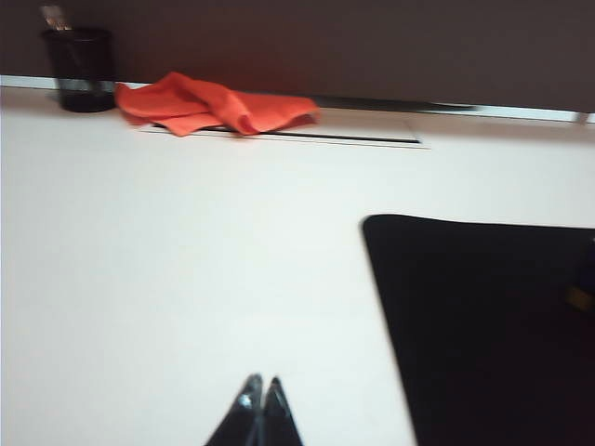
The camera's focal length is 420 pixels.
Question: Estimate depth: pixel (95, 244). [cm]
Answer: 35.5 centimeters

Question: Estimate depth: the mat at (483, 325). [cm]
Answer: 30.2 centimeters

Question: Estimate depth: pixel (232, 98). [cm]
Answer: 58.1 centimeters

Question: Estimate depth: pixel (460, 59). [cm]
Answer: 65.7 centimeters

